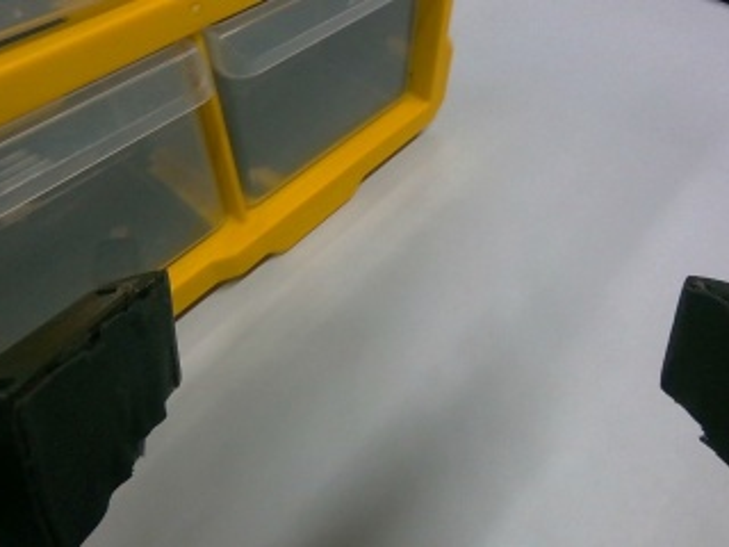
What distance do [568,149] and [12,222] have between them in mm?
262

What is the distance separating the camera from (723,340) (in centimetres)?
7.5

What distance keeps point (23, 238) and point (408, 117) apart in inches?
7.02

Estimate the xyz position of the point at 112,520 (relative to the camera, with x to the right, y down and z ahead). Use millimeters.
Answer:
(-84, 82, 165)

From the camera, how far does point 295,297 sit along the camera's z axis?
0.217m

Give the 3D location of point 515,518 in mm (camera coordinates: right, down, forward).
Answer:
(52, 84, 168)

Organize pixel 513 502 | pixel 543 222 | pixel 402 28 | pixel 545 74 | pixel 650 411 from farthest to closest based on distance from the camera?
pixel 545 74 → pixel 543 222 → pixel 402 28 → pixel 650 411 → pixel 513 502

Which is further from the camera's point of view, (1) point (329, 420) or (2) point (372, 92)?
(2) point (372, 92)

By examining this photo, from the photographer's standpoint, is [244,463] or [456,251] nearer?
[244,463]

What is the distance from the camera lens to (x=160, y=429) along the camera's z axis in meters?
0.182

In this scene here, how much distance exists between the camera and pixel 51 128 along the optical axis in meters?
0.123

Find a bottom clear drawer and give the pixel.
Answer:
(37, 229)

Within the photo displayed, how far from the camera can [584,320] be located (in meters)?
0.214

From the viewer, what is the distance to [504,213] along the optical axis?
24.9 centimetres

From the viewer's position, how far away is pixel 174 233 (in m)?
0.185

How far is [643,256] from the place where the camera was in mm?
236

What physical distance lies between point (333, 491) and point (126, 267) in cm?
10.7

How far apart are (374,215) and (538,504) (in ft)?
0.472
